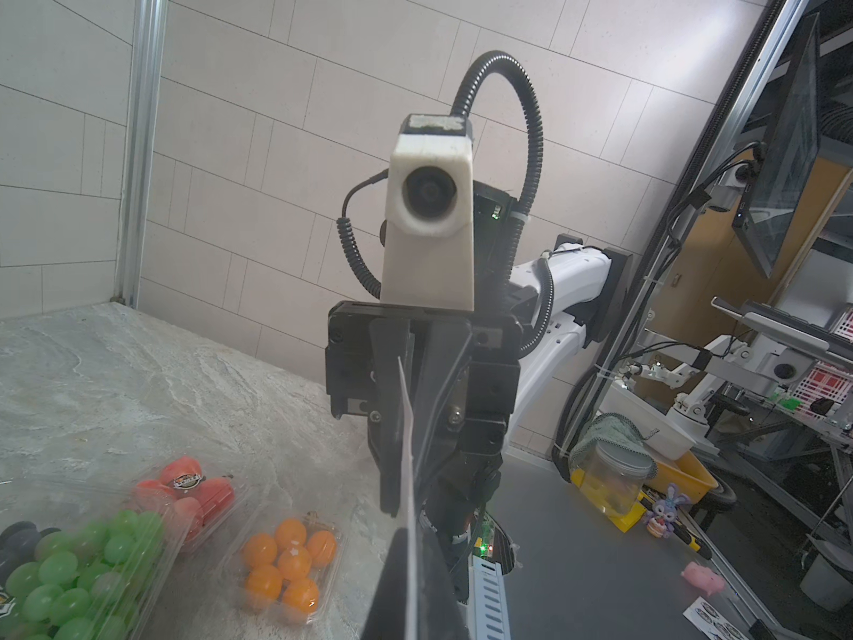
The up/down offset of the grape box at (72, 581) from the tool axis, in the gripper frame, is 14.6 centimetres down.
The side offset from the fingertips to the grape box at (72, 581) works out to 21.9 centimetres left.
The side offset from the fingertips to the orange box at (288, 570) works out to 11.6 centimetres left.
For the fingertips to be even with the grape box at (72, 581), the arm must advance 7.5 centimetres.
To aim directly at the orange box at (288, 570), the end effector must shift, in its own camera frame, down.
